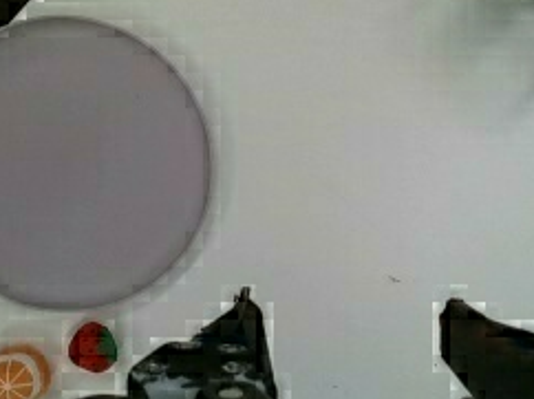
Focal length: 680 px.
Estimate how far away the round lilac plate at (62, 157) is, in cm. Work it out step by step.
True span ≈ 22.8 cm
Opposite edges: (63, 16), (63, 307)
Span in pixels = 307 − 16 = 291 px
Depth = focal length × true span ÷ span in pixels = 680 × 22.8 ÷ 291 = 53.3 cm
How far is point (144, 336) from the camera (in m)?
0.558
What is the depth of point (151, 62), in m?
0.540
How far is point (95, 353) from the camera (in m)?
0.553
